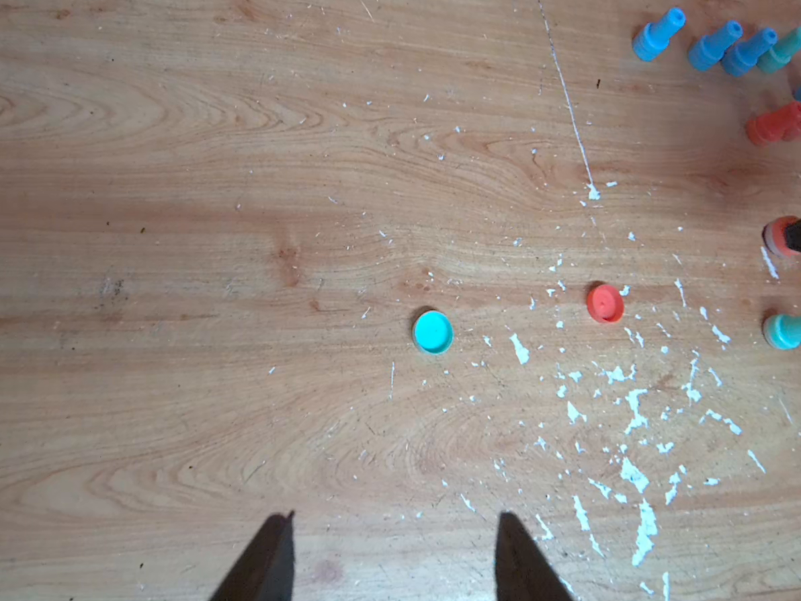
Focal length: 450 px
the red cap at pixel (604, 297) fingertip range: 0.292 m
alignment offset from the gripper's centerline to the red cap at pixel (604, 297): 0.160 m to the right, 0.074 m down
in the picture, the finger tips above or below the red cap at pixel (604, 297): below
